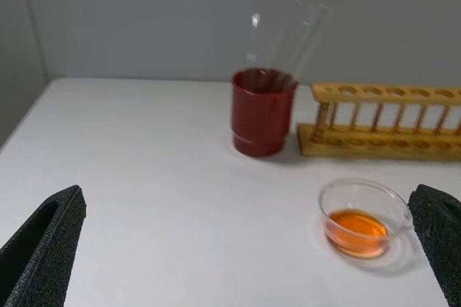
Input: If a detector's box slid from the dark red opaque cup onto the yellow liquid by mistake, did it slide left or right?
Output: right
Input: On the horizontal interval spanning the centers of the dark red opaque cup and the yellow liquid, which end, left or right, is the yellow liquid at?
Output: right
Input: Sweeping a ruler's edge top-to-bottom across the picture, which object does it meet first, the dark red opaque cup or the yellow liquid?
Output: the dark red opaque cup
